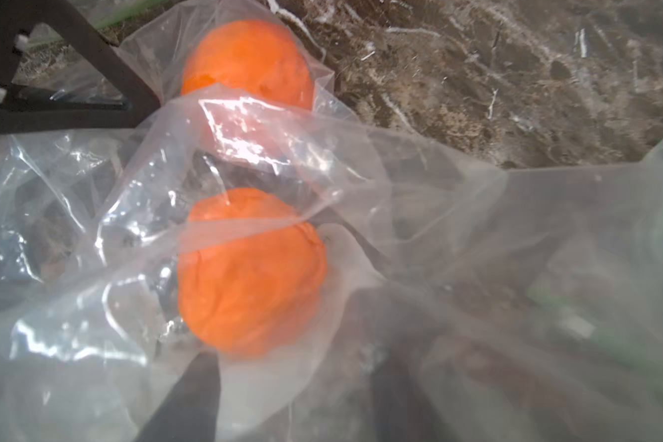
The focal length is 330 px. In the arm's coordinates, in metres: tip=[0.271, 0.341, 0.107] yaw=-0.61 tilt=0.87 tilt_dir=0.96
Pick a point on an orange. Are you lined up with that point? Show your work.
Orange: pixel (247, 56)
Spot straight below the gripper: (294, 351)
Offset right in the picture ≈ -0.025 m
Offset up in the picture ≈ 0.127 m
Picture right, in the arm's axes = (cos(yaw), sin(yaw)) = (cos(-0.61), sin(-0.61)) = (0.820, -0.573)
Picture up, in the arm's axes = (-sin(yaw), cos(yaw)) = (0.573, 0.820)
Move = offset right * picture right + offset up * picture up = -0.025 * (0.820, -0.573) + 0.127 * (0.573, 0.820) = (0.052, 0.118) m
New position = tip + move = (0.271, 0.341) + (0.052, 0.118) = (0.323, 0.459) m
Distance to move = sqrt(0.052^2 + 0.118^2) = 0.129 m
Lined up (within 0.02 m)? 0.129 >= 0.02, so no
